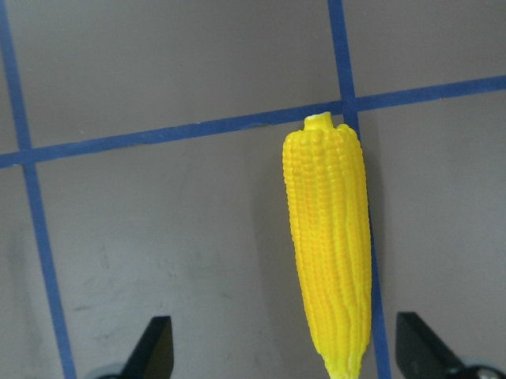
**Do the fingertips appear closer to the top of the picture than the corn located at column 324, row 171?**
No.

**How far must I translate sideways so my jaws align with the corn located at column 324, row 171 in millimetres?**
The lateral shift required before the jaws line up with the corn is 29 millimetres right.

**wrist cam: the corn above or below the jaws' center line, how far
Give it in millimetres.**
The TCP, moving up or down in the tool frame to center on the corn, needs to go 63 millimetres up.

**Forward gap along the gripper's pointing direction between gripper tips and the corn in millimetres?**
The forward distance from the fingertips along the gripper's axis to the corn is 62 millimetres.

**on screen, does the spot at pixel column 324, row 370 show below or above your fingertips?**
In the frame, the spot at pixel column 324, row 370 is below the fingertips.

